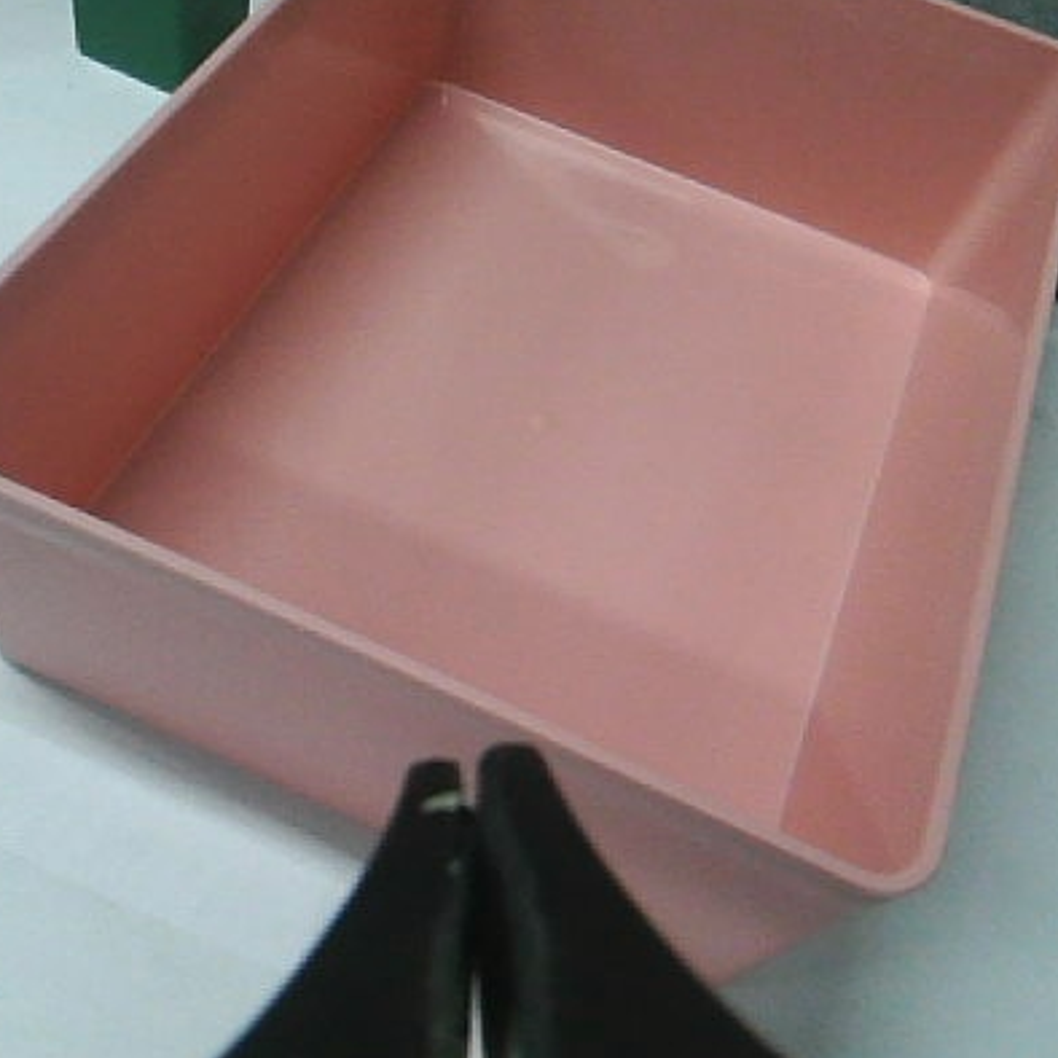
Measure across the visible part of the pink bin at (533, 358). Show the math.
Actual size ≈ 23.6 cm
Edge pixels: (110, 165), (996, 559)
Apparent size = √((996 - 110)² + (559 - 165)²) = 970 px
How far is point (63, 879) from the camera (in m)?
0.327
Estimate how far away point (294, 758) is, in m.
0.327
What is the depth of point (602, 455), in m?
0.435
